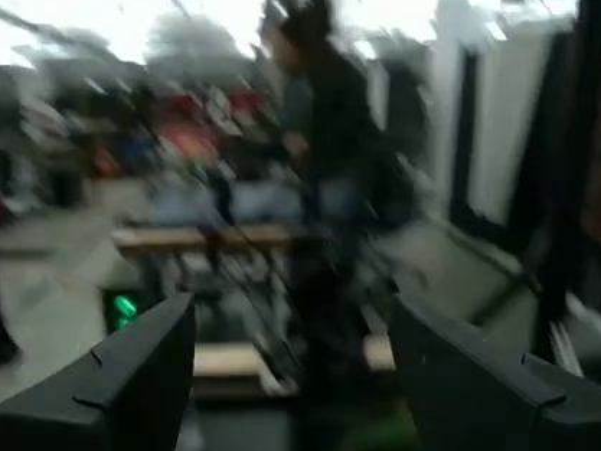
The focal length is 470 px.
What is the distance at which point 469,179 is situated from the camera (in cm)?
417.1

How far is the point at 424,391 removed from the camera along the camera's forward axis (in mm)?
90

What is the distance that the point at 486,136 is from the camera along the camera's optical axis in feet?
12.92

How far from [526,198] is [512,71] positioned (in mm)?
961

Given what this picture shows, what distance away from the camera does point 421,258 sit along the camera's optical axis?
4053mm

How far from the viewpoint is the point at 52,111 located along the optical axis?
17.062 feet

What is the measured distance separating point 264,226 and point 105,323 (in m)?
1.04

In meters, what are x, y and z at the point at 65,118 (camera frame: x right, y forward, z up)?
(-2.771, 5.263, 1.260)

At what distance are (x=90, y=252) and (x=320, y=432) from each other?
3.99 metres

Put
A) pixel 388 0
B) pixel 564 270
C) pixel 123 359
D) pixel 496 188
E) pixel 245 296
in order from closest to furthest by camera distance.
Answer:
pixel 123 359 → pixel 564 270 → pixel 245 296 → pixel 496 188 → pixel 388 0

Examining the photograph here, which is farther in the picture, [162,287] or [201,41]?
[201,41]

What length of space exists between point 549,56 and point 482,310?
122.23 inches

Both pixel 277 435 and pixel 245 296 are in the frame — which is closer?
pixel 277 435

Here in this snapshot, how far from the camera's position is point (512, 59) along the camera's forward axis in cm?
362.0

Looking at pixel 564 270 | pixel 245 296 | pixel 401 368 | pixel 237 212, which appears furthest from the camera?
pixel 245 296

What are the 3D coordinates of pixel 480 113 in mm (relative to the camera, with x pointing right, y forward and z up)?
(1464, 4007, 923)

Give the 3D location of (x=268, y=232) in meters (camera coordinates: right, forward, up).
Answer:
(-0.126, 1.779, -0.028)

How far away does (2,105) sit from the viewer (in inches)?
196.80

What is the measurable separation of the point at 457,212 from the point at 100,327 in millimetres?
3176

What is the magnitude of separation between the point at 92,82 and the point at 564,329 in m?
5.60

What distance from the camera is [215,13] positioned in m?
5.18

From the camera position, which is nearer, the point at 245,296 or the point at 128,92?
the point at 245,296

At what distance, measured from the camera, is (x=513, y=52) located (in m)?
3.60
